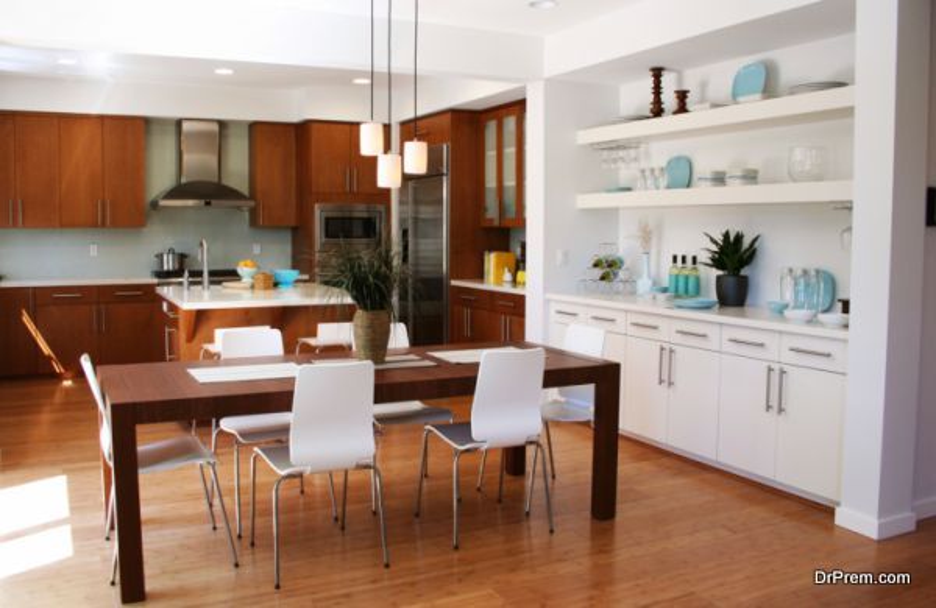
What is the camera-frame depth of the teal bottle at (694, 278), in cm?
566.0
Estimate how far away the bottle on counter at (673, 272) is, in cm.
580.1
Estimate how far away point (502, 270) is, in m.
7.250
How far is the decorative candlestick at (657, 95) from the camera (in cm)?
568.8
